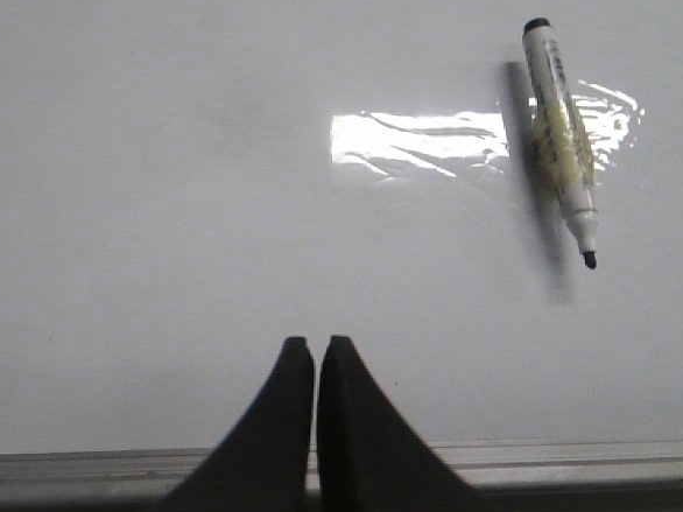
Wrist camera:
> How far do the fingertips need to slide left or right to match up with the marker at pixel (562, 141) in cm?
right: 11.6
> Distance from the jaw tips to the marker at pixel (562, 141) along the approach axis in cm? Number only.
16.5
